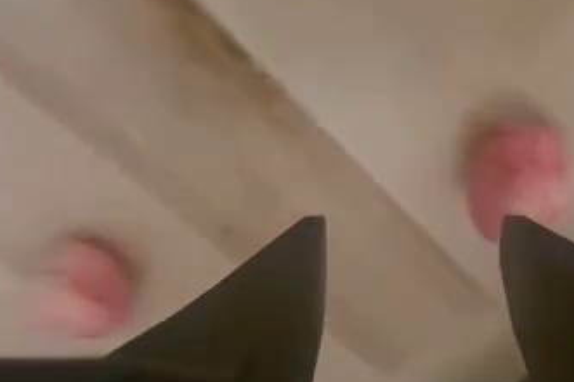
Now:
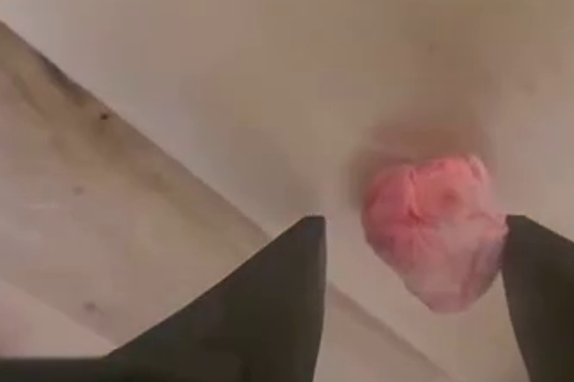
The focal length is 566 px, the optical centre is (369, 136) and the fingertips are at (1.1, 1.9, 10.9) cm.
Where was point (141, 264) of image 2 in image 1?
[269, 197]
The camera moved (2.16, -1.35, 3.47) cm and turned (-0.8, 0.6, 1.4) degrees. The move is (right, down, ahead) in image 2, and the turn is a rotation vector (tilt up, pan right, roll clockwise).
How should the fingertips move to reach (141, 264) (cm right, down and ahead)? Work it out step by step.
In image 1: (269, 197)
Lens distortion: small
Without the rotation = (269, 197) rotated by (0.8, -0.6, -1.4) degrees = (264, 192)
Shift in x = 264 - 141 = 123 px
Pixels from centre = 264 - 369 = -105 px
Depth = (focal length × move right - pixels from centre × move ahead) / shift = (566 × 2.16 - (-105) × 3.47) / 123 = (1222.56 - (-364.35)) / 123 = 1586.91 / 123 = 12.9 cm
Right of the camera = (x - centre x) × depth / focal length = (141 - 369) × 12.9 / 566 = -5.2 cm
Down from the camera = (y - centre y) × depth / focal length = (264 - 136) × 12.9 / 566 = 2.9 cm
From the fingertips = (right, down, depth) - fingertips = (-5.2, 2.9, 12.9) - (1.1, 1.9, 10.9) = (-6.3, 1.0, 2.0) cm
Would the fingertips close on that exact spot? no
